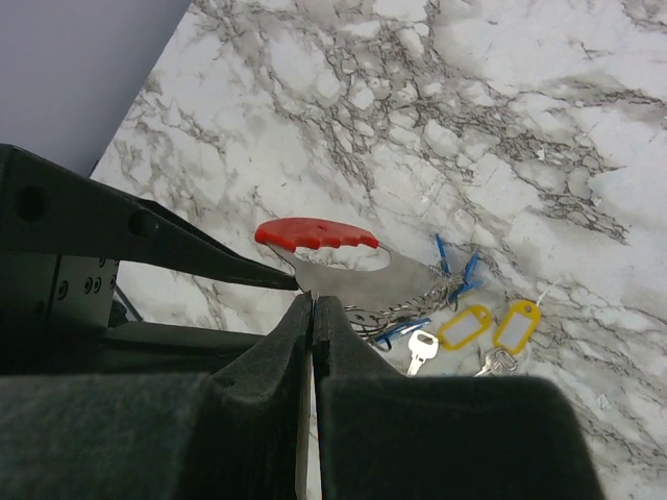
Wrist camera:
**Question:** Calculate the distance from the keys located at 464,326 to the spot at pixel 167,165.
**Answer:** Close to 39.5 centimeters.

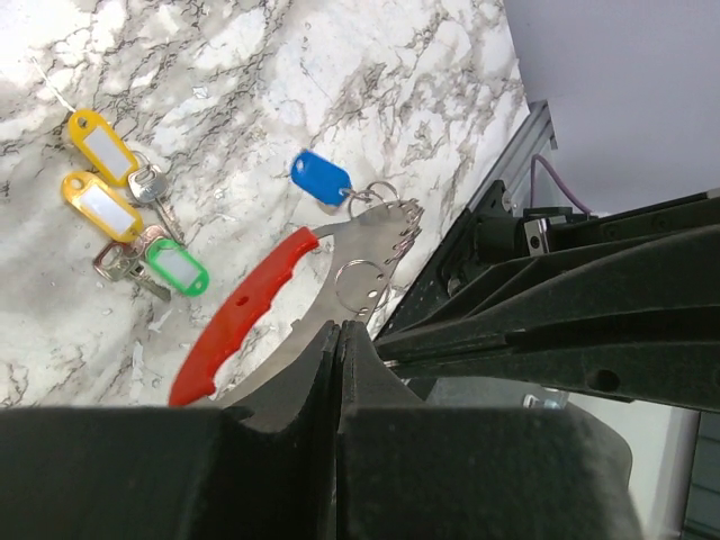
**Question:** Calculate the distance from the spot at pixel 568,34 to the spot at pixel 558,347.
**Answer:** Close to 65.1 centimeters.

